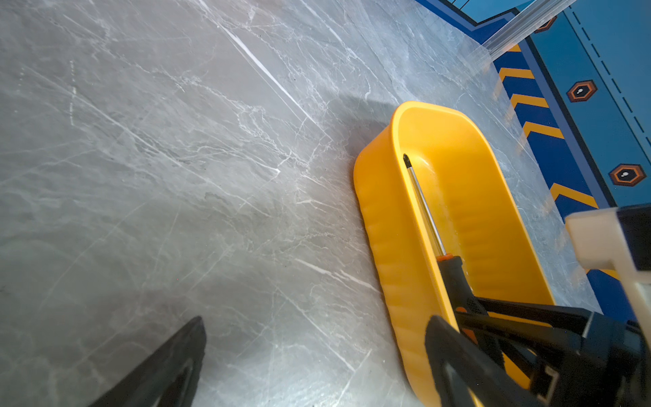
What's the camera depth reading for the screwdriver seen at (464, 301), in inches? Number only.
7.7
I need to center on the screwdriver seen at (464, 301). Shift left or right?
right
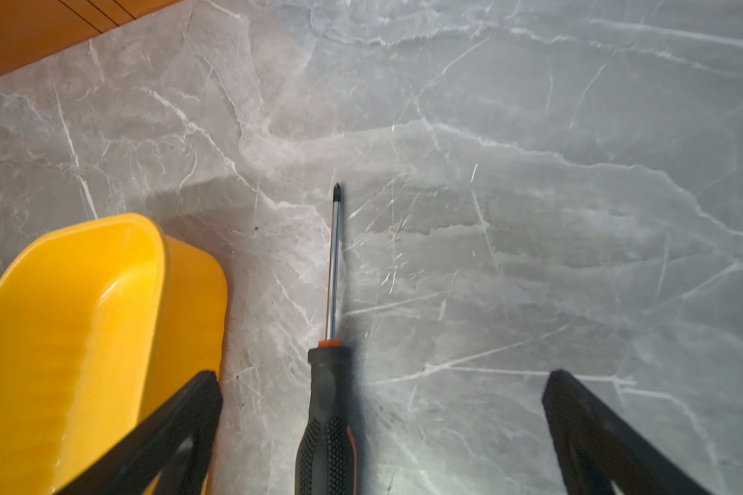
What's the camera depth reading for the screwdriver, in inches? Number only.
6.2
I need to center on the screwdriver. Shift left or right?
left
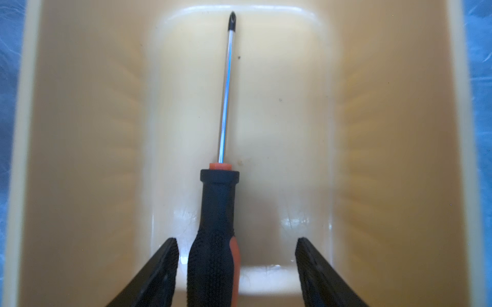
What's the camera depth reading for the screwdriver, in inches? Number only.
3.6
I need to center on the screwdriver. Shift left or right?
left
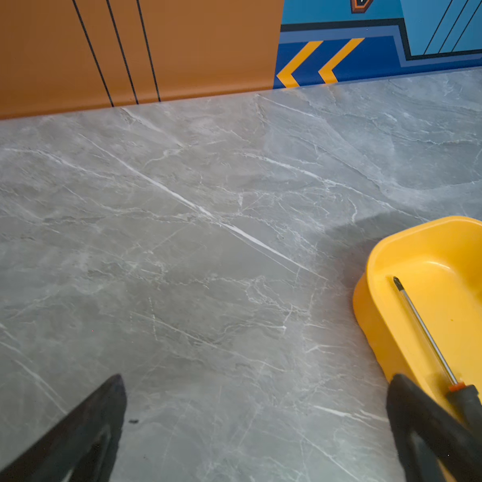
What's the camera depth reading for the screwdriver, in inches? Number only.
9.4
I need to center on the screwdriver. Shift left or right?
right
